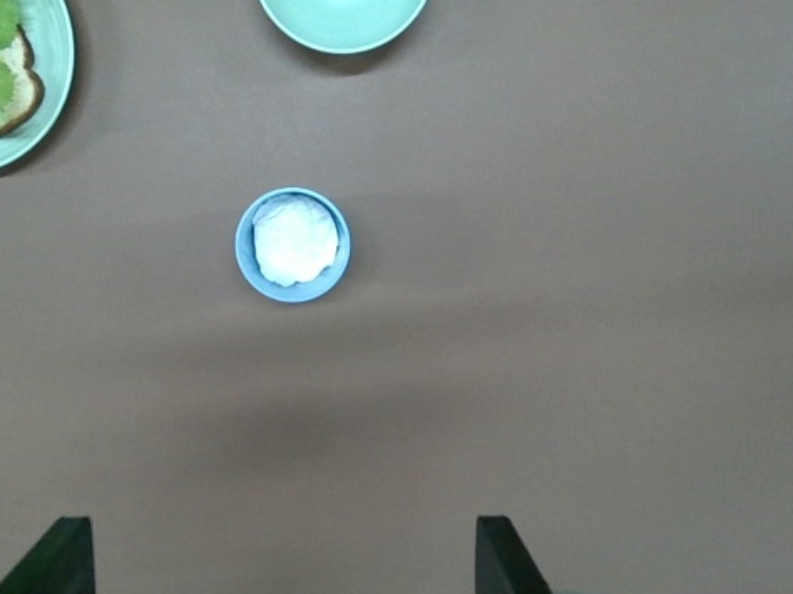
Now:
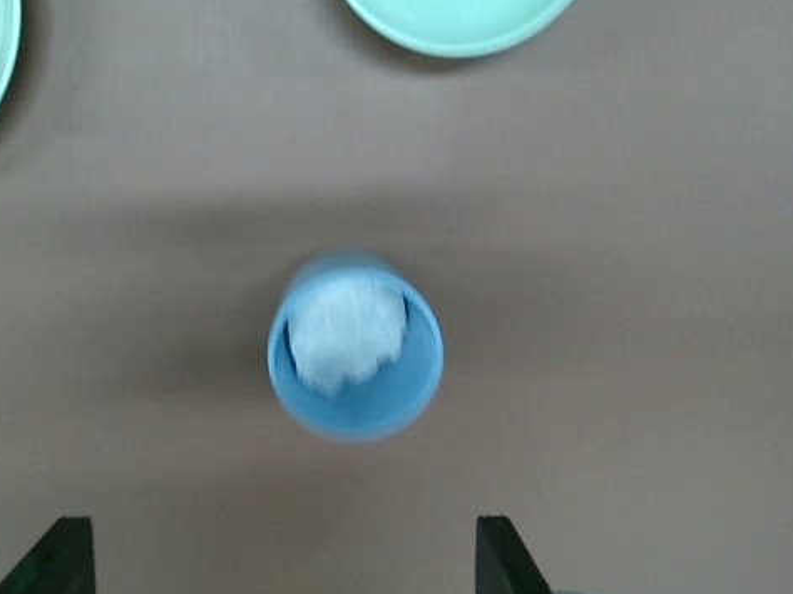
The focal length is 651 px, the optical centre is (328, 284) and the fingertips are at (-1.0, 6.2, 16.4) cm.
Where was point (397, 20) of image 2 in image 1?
[316, 38]
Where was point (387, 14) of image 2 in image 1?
[309, 35]
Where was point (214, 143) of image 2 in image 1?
[203, 133]
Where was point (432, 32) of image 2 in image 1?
[341, 43]
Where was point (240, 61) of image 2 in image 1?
[217, 76]
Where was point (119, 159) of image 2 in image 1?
[140, 148]
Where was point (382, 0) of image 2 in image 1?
[306, 27]
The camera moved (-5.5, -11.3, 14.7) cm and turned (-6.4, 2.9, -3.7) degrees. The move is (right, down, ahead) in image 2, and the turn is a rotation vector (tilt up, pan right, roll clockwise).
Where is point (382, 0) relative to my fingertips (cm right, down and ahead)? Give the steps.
In image 1: (306, 27)
Lens distortion: small
With the camera's turn undone = (306, 27) rotated by (6.4, -2.9, 3.7) degrees = (291, -64)
Shift in x = 291 - 382 = -91 px
Pixels from centre = 291 - 328 = -37 px
Depth = (focal length * move right - pixels from centre * move ahead) / shift = (651 * (-5.5) - (-37) * 14.7) / (-91) = (-3580.5 - (-543.9)) / (-91) = -3036.6 / (-91) = 33.4 cm
Right of the camera = (x - centre x) * depth / focal length = (382 - 328) * 33.4 / 651 = 2.8 cm
Down from the camera = (y - centre y) * depth / focal length = (0 - 284) * 33.4 / 651 = -14.6 cm
Offset = (right, down, depth) - fingertips = (2.8, -14.6, 33.4) - (-1.0, 6.2, 16.4) = (3.8, -20.8, 17.0) cm
Is that point where the fingertips would close? no
